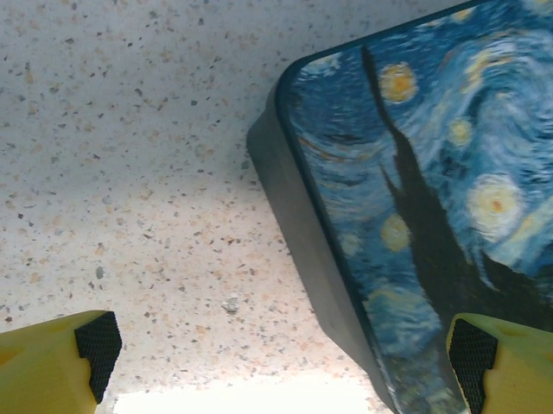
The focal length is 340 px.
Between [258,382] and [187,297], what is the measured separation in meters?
0.058

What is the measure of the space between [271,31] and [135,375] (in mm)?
184

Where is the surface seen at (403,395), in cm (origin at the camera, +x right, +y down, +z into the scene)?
(4.1, 6.1, 10.8)

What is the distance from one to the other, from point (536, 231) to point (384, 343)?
7.0 cm

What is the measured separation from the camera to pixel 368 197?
0.104 m

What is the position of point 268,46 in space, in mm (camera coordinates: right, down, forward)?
(-4, -83, 172)

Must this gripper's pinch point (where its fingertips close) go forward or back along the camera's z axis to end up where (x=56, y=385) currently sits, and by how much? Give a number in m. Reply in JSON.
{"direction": "back", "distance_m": 0.022}

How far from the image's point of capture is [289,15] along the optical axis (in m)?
0.175

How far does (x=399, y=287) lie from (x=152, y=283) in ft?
0.370

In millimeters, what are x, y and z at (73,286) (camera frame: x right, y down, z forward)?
(-93, 37, 152)

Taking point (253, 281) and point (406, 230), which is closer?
point (406, 230)

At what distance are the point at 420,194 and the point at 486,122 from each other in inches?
1.40

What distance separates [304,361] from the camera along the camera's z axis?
0.587 ft

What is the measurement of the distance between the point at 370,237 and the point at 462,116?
0.171 ft

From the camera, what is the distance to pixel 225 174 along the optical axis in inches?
6.61

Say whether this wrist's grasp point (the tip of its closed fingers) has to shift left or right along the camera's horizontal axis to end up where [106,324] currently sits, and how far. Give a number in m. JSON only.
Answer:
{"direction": "left", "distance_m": 0.047}

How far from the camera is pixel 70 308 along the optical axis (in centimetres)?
15.2

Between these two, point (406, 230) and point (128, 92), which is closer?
point (406, 230)

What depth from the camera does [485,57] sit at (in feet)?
0.369

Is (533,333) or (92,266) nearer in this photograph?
(533,333)

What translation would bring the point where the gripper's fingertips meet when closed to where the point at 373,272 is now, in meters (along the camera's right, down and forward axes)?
(0.029, -0.014, 0.012)

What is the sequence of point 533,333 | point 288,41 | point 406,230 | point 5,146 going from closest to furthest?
point 533,333 < point 406,230 < point 5,146 < point 288,41

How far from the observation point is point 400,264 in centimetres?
10.7

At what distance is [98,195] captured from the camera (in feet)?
0.506

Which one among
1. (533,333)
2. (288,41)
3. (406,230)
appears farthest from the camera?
(288,41)

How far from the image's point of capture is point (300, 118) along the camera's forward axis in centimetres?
9.8

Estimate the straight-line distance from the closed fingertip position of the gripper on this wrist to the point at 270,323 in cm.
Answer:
8.5
